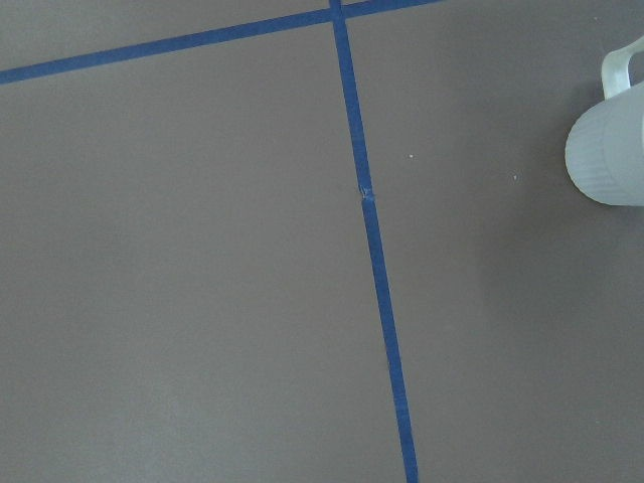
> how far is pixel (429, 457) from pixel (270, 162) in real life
Roughly 0.259 meters
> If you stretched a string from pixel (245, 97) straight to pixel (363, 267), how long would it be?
Roughly 0.157 meters
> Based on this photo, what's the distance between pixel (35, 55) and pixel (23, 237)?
Roughly 0.141 meters
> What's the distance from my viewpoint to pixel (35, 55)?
Roughly 0.358 meters
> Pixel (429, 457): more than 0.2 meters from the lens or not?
Yes
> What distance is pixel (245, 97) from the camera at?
Roughly 0.354 meters
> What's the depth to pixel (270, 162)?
Roughly 0.356 meters
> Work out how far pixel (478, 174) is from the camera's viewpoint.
Roughly 0.351 meters
